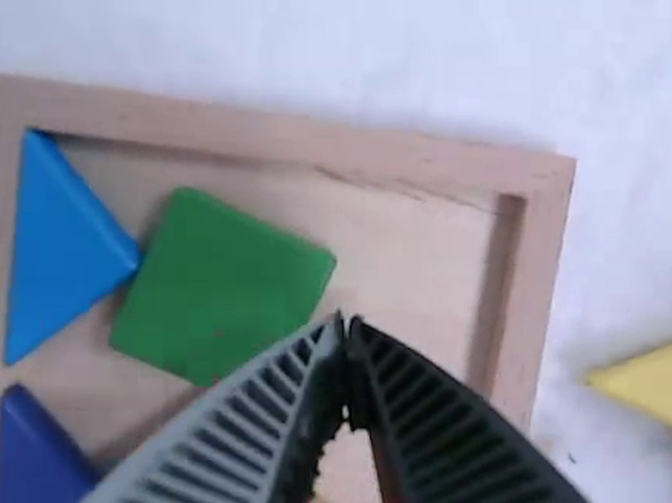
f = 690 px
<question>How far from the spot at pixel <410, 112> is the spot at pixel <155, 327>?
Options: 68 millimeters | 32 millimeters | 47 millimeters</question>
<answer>68 millimeters</answer>
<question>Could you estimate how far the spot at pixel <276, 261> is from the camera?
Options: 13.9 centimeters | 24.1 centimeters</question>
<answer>13.9 centimeters</answer>
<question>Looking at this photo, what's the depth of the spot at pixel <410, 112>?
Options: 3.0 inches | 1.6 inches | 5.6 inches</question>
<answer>5.6 inches</answer>
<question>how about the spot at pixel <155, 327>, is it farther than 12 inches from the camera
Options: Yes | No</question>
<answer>No</answer>
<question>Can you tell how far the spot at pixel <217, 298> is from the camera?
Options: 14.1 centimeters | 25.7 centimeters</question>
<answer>14.1 centimeters</answer>
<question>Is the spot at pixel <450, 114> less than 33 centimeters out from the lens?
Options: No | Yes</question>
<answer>Yes</answer>
